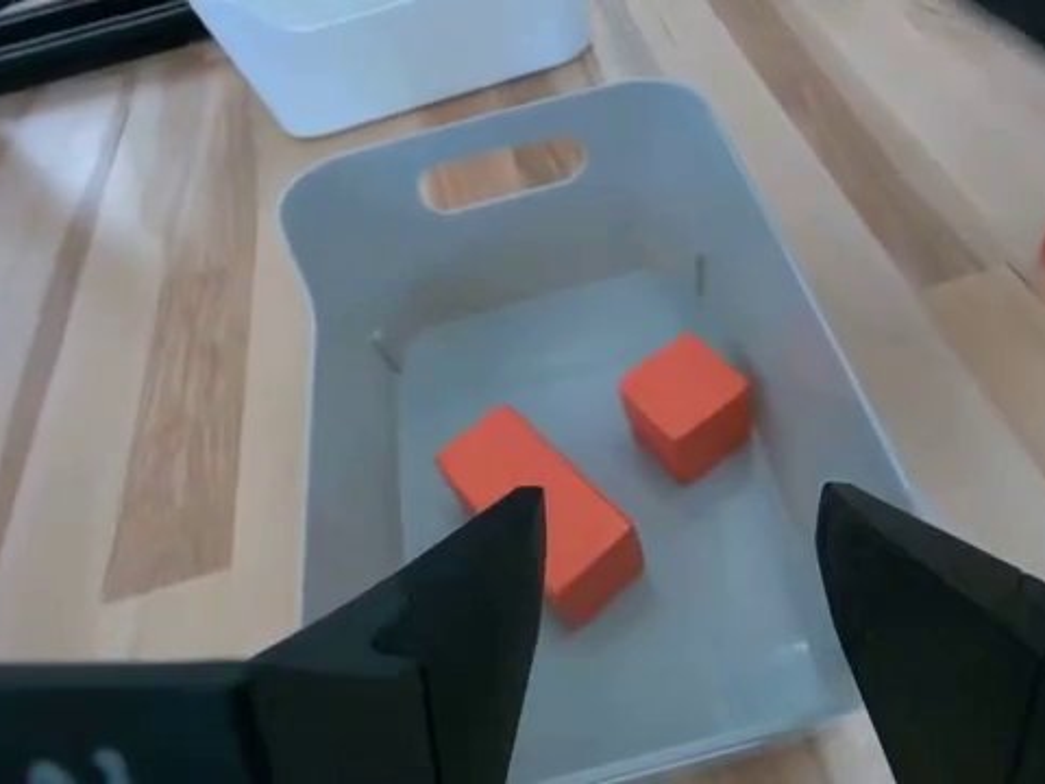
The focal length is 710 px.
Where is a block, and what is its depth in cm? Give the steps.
Pixel: (499, 458)
Edge pixels: (472, 426), (615, 593)
Span in pixels = √((615 − 472)² + (593 − 426)²) = 220 px
Real span ≈ 6.6 cm
Distance = focal length × real span / span in pixels = 710 × 6.6 / 220 = 21.3 cm
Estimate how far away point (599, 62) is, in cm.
38.4
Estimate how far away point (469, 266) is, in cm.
26.4
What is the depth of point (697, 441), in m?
0.213
